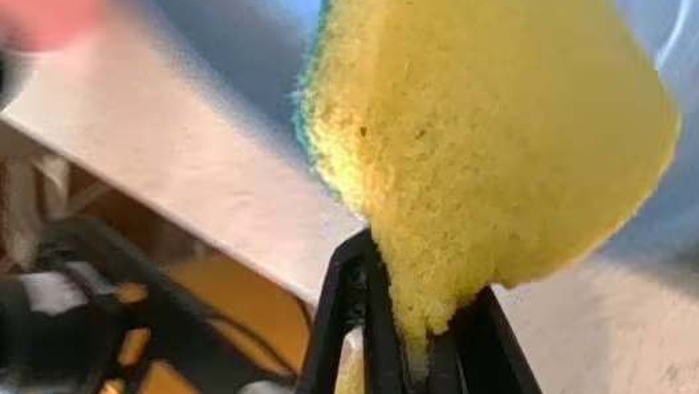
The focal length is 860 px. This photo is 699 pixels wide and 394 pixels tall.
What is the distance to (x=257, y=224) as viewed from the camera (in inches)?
18.63

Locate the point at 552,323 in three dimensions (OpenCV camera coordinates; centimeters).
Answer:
(8.8, 5.5, 37.1)

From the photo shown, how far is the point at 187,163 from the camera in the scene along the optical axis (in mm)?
503

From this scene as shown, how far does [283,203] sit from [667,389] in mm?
215

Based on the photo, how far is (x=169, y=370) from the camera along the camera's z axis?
0.57 metres

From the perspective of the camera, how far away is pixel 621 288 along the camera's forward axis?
1.143 feet

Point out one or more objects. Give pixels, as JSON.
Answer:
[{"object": "sponge", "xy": [478, 81]}]

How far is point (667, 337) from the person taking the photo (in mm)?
339

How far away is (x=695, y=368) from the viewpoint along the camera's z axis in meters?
0.33

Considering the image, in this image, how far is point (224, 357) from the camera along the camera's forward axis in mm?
540

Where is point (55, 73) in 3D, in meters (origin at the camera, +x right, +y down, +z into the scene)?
(-0.193, -0.080, 0.567)

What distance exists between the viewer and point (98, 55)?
0.53 meters
